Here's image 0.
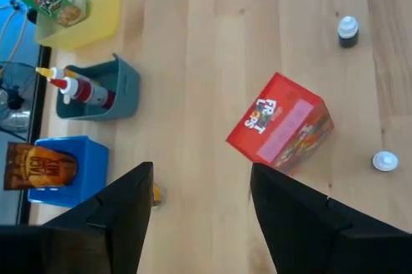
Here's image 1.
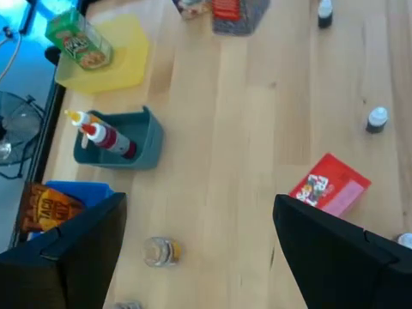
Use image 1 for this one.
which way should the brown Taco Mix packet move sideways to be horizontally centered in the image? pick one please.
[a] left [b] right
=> [b] right
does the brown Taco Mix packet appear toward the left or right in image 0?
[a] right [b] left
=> [b] left
